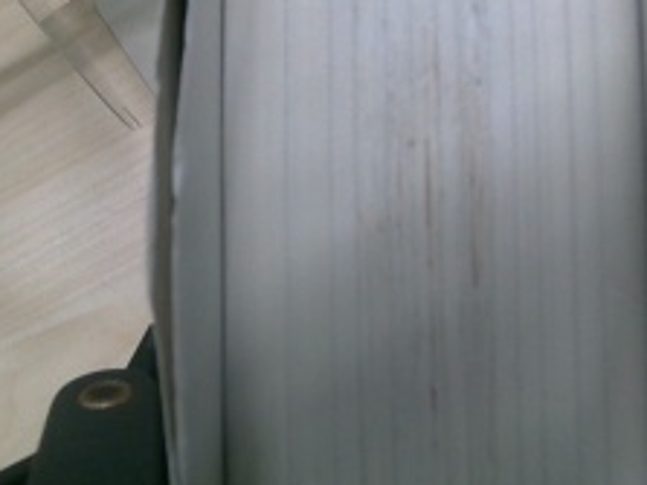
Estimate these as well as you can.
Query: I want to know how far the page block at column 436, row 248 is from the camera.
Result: 6.2 centimeters from the camera.
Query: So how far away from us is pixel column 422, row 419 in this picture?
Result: About 6.2 centimeters from the camera.
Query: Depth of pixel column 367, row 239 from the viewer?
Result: I'd estimate 6.3 centimeters.
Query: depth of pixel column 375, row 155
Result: Looks like 6.3 centimeters.
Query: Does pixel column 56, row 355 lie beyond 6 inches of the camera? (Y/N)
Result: Y
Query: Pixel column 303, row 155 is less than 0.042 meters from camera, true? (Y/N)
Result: N
